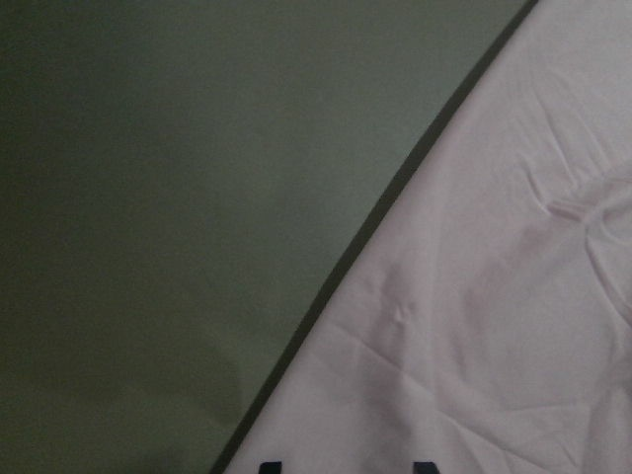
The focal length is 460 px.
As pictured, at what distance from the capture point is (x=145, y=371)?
0.575ft

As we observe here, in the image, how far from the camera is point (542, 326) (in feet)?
0.775

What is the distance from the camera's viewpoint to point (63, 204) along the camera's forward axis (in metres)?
0.170

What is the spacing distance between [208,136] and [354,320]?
0.100m

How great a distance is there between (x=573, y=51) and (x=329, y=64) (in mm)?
146

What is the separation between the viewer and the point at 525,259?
237 millimetres

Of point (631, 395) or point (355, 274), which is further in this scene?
point (631, 395)

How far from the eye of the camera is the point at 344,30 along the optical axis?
211 mm

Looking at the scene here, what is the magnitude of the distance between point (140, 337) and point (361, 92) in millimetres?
142

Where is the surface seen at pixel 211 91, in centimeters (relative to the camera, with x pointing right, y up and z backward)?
(-4.3, 6.1, -19.0)

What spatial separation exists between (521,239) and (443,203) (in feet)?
0.164

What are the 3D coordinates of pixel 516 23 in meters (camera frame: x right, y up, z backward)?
(0.108, 0.116, -0.246)

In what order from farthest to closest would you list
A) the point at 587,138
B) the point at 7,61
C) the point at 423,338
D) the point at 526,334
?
the point at 587,138 → the point at 526,334 → the point at 423,338 → the point at 7,61

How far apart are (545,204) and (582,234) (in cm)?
2.8

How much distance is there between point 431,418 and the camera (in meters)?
0.212

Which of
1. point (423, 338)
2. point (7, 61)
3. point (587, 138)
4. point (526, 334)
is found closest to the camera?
point (7, 61)

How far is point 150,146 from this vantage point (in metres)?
0.181

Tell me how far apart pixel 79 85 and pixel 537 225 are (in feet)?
0.732

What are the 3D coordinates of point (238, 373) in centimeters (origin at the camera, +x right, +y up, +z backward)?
(-3.2, -5.4, -18.6)

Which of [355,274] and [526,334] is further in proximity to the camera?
[526,334]

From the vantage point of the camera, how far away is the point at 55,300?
167mm

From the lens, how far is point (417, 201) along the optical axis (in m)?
0.218

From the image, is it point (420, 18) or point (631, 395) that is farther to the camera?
point (631, 395)
